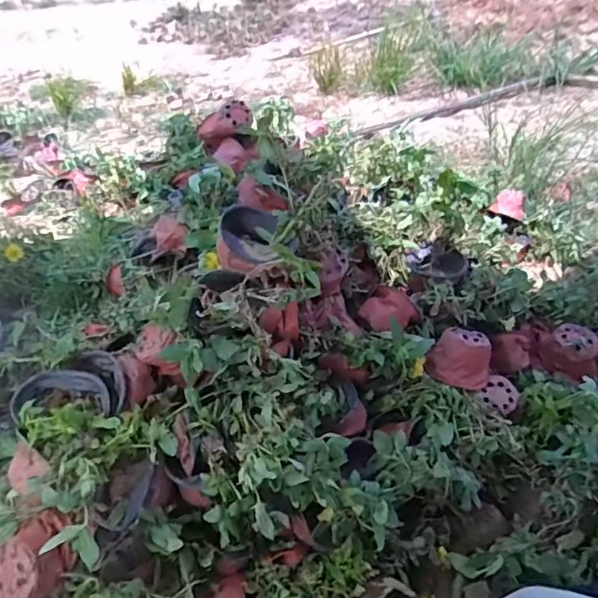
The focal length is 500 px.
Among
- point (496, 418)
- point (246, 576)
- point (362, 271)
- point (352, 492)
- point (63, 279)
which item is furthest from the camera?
point (63, 279)

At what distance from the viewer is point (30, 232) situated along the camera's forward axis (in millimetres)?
1597

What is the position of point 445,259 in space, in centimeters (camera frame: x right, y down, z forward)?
(25.9, -6.9, 88.8)

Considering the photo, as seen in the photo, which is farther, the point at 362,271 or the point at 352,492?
the point at 362,271

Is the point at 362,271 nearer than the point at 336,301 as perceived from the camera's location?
No

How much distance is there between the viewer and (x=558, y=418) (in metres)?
0.775

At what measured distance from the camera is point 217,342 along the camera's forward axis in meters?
0.628

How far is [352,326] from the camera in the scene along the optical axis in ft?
2.521

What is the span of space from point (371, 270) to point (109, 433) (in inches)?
19.64

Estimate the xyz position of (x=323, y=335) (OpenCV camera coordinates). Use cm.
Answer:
(3.7, 5.4, 74.2)

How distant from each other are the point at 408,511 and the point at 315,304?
1.094ft

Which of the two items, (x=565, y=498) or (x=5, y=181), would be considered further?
(x=5, y=181)

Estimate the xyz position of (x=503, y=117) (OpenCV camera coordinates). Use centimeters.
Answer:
(100.5, -89.1, 247.8)

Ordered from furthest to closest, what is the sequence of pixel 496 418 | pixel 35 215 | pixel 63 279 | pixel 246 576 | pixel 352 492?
pixel 35 215
pixel 63 279
pixel 496 418
pixel 246 576
pixel 352 492

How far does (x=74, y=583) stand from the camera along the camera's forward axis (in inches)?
22.45

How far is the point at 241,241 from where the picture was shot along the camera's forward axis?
0.679 metres

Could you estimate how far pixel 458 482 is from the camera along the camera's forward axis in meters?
0.679

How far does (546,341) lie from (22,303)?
1.202 meters

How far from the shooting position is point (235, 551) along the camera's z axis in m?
0.651

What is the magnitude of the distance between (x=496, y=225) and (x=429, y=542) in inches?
27.99

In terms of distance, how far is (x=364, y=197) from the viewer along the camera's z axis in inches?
38.34

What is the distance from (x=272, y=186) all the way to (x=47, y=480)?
18.02 inches

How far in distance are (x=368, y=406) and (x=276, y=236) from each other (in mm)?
288
